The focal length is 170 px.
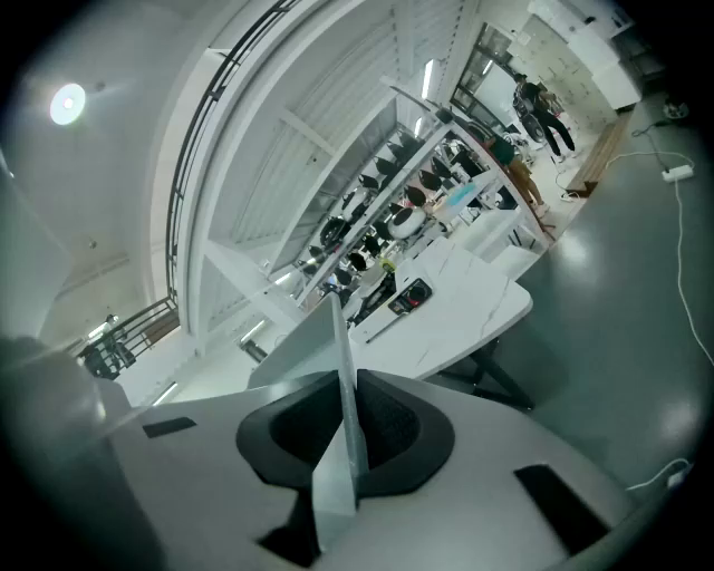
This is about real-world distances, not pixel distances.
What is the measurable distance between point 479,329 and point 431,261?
46.9 cm

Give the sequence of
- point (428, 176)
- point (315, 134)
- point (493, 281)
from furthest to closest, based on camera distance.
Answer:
1. point (315, 134)
2. point (428, 176)
3. point (493, 281)

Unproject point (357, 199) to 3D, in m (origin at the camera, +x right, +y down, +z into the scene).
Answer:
(0.008, -0.646, 1.180)

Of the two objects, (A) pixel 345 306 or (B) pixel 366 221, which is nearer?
(B) pixel 366 221

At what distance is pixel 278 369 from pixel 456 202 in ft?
4.300

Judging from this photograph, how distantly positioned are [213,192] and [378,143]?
5.446 ft

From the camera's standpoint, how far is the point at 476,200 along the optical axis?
1.405 metres

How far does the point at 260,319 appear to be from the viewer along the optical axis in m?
4.856

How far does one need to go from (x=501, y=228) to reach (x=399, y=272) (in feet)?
3.540

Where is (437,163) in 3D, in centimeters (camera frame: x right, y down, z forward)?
(79.0, -118.9, 134.0)

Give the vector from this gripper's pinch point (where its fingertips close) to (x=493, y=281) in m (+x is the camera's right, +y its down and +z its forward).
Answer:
(0.314, -0.062, 0.212)

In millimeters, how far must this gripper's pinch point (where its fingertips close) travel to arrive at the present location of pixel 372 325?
498

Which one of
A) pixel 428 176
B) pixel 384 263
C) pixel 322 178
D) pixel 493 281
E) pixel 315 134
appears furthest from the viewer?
pixel 315 134

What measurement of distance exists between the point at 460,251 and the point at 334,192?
1400mm

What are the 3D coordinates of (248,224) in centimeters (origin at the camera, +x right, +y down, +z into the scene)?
(-167.5, -94.5, 228.0)

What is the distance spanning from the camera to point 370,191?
1241 mm

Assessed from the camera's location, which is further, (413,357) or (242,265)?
(242,265)

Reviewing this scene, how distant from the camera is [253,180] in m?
1.732

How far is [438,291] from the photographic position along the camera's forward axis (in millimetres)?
488

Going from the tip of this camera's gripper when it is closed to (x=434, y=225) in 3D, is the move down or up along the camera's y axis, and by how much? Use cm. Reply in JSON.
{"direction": "up", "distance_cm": 47.3}

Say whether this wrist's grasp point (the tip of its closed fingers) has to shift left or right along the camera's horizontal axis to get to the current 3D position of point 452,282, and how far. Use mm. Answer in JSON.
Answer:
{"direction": "right", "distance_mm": 289}

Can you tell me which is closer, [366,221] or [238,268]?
[366,221]

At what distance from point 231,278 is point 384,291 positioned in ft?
5.530

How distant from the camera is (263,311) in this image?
1610 millimetres

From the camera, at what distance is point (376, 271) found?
1.347 m

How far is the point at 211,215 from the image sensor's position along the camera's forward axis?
1.305 m

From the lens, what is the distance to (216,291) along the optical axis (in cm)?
254.2
